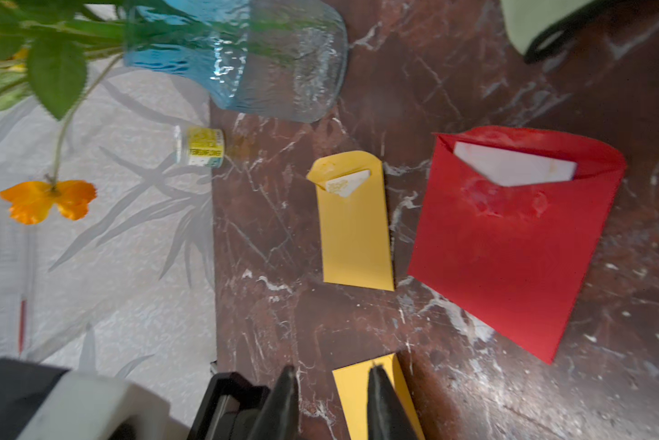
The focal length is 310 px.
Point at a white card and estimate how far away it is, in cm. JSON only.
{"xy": [506, 168], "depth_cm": 19.5}
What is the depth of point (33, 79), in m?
0.211
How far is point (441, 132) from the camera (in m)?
0.237
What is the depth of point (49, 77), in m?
0.217
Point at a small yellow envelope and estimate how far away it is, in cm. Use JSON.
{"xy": [351, 376], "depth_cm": 32.5}
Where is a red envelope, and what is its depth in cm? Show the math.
Pixel: (506, 243)
Edges: (469, 312), (539, 130)
Apparent size = sqrt((539 - 469)^2 + (312 - 130)^2) = 195 px
Physical size: about 12.2 cm
Depth = focal length * physical size / apparent size = 310 * 12.2 / 195 = 19.4 cm
